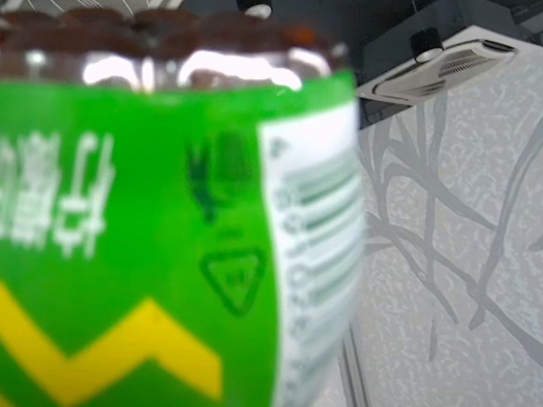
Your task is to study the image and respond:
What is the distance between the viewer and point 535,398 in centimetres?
79.2

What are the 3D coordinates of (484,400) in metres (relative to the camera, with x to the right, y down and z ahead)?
(0.304, 0.284, 0.834)

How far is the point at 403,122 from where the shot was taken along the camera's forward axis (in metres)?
0.92

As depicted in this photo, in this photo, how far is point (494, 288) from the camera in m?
0.83

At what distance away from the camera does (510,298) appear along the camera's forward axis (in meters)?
0.81

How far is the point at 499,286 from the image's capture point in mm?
822

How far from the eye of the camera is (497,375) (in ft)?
2.70

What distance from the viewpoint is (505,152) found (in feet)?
2.69

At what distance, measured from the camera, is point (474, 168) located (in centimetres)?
84.6

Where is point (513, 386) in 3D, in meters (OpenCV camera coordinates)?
(0.331, 0.252, 0.810)

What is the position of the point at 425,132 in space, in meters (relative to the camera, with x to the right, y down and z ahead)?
(0.246, -0.118, 0.896)

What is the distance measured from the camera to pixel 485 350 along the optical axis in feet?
2.74
